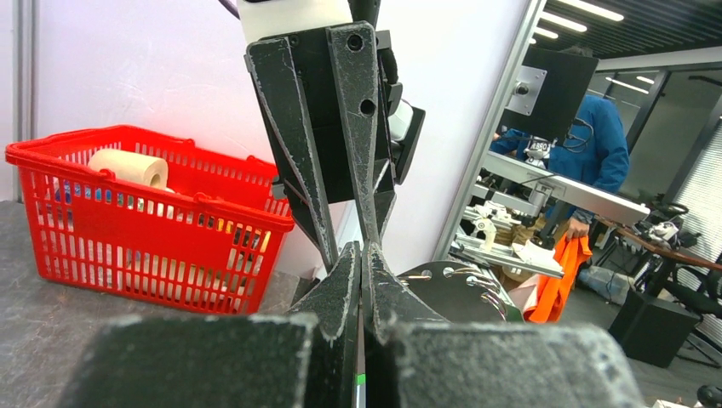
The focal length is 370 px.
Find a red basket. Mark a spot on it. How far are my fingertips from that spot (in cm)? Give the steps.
Where the fingertips would meet: at (362, 251), depth ≈ 14.9 cm
Red basket: at (134, 241), depth ≈ 60.6 cm
Forward = object depth − fingertip depth = 60.6 − 14.9 = 45.7 cm
Right of the fingertips ≈ -38.5 cm
Down from the fingertips ≈ 4.3 cm
Total distance = √(forward² + right² + down²) = √(45.7² + (-38.5)² + 4.3²) = 59.9 cm
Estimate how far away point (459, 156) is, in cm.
87.3
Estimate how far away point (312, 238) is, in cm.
20.5
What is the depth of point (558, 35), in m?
4.819
